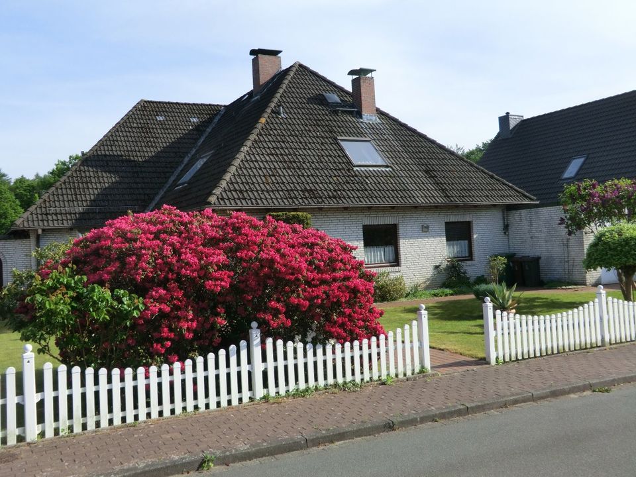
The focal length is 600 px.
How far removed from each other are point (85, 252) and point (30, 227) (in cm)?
1047

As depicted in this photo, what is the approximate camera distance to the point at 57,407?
766cm

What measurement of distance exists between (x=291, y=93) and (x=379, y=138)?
344 cm

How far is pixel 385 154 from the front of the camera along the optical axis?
20.1 m

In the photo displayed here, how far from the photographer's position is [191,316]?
7.41 meters

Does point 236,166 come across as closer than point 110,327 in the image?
No

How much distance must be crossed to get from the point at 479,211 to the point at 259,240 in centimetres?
1408

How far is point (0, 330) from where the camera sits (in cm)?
1455

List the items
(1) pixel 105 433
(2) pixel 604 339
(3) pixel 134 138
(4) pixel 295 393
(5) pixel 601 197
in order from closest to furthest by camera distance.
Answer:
(1) pixel 105 433, (4) pixel 295 393, (2) pixel 604 339, (5) pixel 601 197, (3) pixel 134 138

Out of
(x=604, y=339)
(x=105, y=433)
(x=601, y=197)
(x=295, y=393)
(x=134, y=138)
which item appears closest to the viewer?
(x=105, y=433)

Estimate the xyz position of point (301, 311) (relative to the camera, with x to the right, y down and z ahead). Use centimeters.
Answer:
(-22, 99, 816)

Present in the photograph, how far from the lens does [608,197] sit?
14633 mm

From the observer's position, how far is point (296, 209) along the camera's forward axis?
17000 millimetres

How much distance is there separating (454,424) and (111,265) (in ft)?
14.9

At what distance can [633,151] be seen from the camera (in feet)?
72.6

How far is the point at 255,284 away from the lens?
7895 mm

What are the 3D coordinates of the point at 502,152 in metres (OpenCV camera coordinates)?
(8.97, -4.17, 29.31)

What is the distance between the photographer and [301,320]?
835cm

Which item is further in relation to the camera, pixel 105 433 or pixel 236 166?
pixel 236 166

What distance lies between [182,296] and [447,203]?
13.1 metres

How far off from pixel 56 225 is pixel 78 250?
1029cm

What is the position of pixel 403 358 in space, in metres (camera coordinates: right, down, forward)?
(1.39, 1.93, 9.75)

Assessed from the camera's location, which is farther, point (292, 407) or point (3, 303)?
point (3, 303)
